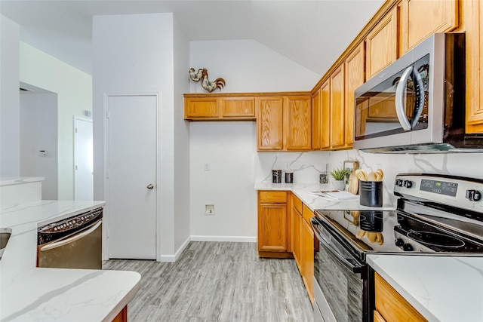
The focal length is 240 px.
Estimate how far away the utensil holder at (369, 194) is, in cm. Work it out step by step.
Endpoints: (371, 180), (371, 207)
Actual span ≈ 19.0 cm
Span in the image = 207 - 180 = 27 px
Distance from the camera = focal length · actual span / span in the image = 240 · 19.0 / 27 = 168.9 cm
